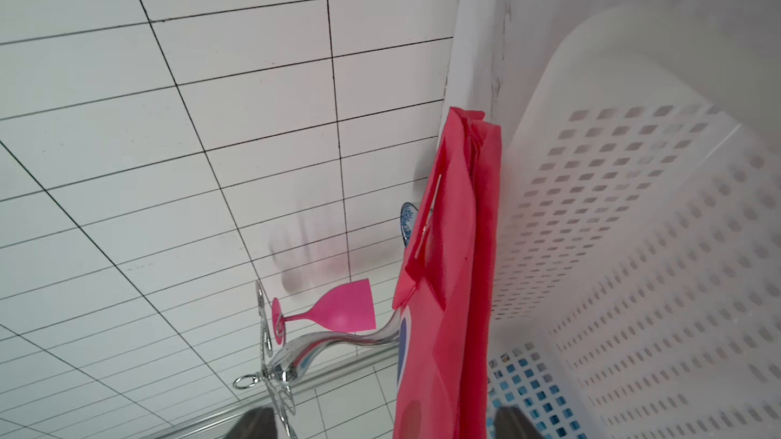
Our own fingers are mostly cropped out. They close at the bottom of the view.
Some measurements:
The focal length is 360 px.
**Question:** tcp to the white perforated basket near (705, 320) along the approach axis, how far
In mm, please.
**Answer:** 114 mm

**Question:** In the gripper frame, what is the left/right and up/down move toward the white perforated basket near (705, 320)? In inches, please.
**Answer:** Right by 7.7 in, down by 2.5 in

